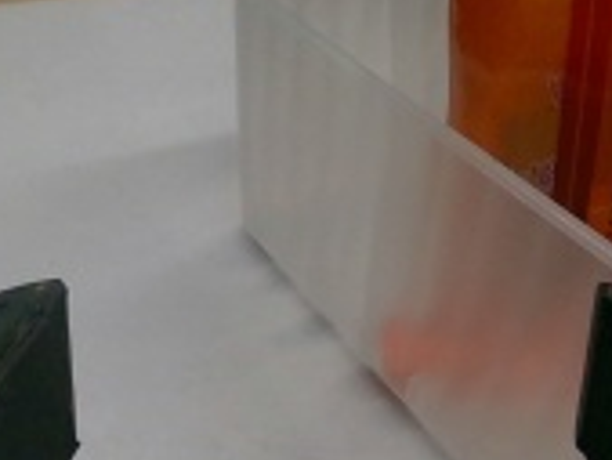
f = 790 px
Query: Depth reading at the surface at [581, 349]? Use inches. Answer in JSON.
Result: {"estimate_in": 6.1}
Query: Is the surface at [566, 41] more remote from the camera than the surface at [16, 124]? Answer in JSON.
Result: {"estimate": false}
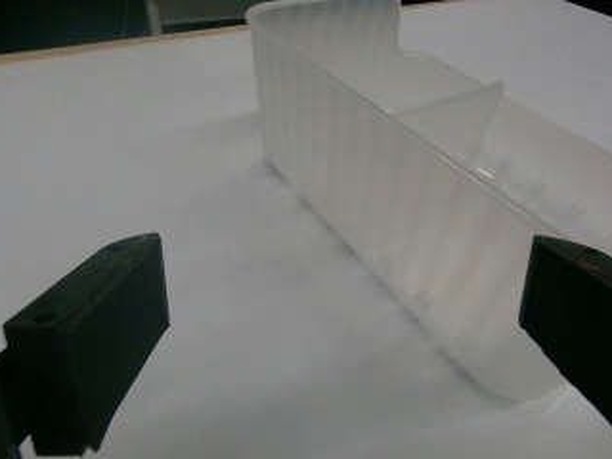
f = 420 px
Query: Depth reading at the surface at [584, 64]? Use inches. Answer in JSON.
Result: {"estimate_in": 17.8}
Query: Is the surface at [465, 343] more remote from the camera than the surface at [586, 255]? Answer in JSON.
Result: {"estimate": true}
